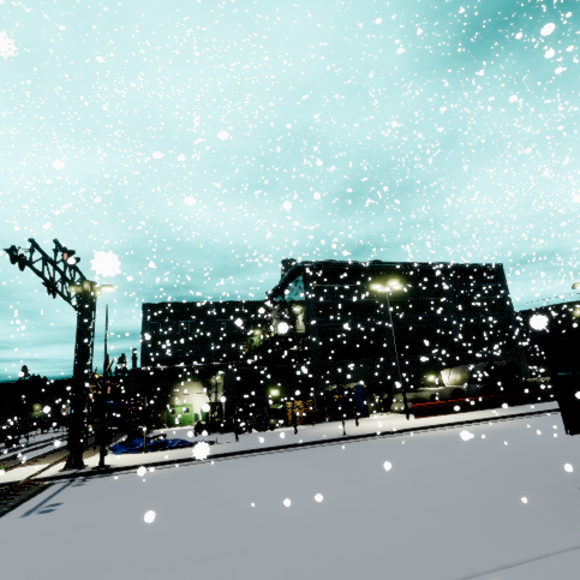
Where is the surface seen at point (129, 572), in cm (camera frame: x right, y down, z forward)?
(-284, 500, 702)

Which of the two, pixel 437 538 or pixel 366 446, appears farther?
pixel 366 446

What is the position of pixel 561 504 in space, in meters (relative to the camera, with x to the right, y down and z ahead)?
(5.77, 4.58, 8.18)

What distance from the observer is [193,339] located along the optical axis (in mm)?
49115

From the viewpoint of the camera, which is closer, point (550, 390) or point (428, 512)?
point (428, 512)

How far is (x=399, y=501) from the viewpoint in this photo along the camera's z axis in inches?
376

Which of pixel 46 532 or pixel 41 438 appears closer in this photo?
pixel 46 532

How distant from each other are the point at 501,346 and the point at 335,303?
19.7 metres

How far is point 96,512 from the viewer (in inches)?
449

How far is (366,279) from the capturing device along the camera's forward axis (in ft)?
130

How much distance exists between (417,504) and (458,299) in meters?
36.6

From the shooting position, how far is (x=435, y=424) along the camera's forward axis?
2250cm

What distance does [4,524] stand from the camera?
36.4 ft

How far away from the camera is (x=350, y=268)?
37.5 m

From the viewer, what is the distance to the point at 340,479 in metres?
12.4

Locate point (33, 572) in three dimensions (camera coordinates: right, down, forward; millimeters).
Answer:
(-4808, 5302, 7479)

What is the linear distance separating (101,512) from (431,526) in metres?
9.14

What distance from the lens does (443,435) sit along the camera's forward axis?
19904 millimetres

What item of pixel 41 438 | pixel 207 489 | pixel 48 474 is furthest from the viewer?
pixel 41 438

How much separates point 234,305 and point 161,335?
9883 mm

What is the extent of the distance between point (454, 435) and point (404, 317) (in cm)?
2085

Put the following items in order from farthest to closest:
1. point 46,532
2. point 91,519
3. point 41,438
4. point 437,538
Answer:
point 41,438 → point 91,519 → point 46,532 → point 437,538

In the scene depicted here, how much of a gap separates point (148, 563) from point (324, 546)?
3273mm
